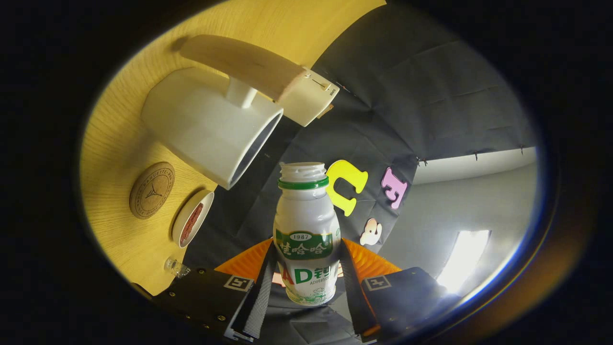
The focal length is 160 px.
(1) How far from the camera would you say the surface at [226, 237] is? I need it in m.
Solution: About 0.666 m.
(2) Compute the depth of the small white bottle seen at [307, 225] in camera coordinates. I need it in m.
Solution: About 0.102 m.
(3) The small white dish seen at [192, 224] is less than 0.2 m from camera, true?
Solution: No.
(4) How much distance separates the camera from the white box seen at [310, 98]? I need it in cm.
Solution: About 43.7 cm.
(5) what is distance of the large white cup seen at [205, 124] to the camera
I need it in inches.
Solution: About 2.7 in.
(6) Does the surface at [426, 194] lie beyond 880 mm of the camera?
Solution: Yes.
